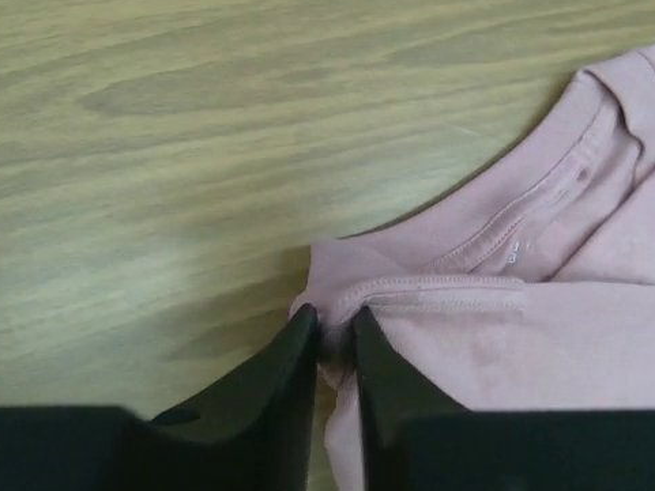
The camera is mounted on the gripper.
Query: please estimate depth for the surface at (234, 386)
Measure in inches.
Result: 3.5
Query: please estimate depth for the surface at (522, 136)
Measure in inches.
Result: 8.7
Query: please estimate depth for the surface at (236, 167)
Measure in inches.
Result: 7.8
Query: please estimate depth for the surface at (75, 3)
Measure in inches.
Result: 7.4
